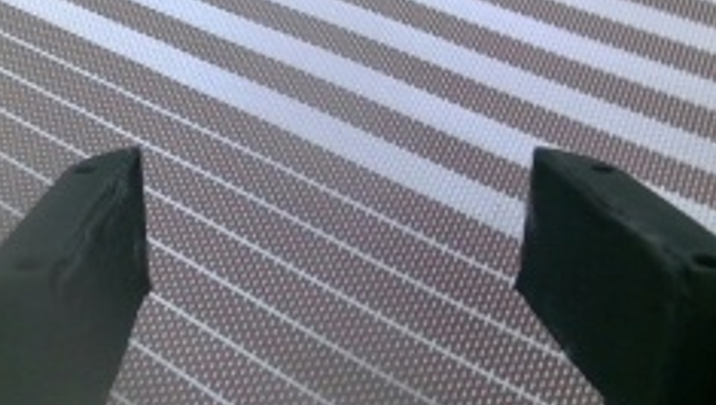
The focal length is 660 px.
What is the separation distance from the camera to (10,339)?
2.60 inches

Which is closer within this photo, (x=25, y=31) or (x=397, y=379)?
(x=397, y=379)

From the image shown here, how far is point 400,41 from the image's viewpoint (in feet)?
0.72

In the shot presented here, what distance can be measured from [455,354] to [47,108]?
14.7cm

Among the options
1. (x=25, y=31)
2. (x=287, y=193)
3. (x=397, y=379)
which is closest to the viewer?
(x=397, y=379)

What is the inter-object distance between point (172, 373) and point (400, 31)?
0.428ft

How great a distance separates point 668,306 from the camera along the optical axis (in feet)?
0.24

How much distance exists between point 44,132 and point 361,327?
0.12 m

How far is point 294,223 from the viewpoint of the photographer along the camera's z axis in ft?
0.62

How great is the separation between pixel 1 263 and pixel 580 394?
14.1 cm

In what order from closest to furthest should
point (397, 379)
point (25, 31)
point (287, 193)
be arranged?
point (397, 379)
point (287, 193)
point (25, 31)

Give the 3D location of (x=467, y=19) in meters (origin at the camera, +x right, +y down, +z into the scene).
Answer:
(0.037, -0.062, 0.226)

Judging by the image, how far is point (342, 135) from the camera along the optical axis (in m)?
0.20

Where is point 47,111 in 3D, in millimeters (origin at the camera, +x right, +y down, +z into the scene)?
(-101, -30, 204)

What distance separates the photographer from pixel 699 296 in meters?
0.07

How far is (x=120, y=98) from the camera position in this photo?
207mm

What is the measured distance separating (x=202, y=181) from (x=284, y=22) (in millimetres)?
67

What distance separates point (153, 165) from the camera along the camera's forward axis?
196 mm

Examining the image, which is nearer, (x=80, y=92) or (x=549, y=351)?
(x=549, y=351)

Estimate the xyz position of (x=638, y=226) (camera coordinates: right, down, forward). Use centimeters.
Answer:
(3.2, 0.3, 8.0)

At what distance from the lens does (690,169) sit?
20.0 cm

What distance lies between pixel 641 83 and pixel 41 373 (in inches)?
7.77

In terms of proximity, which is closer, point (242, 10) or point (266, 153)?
point (266, 153)
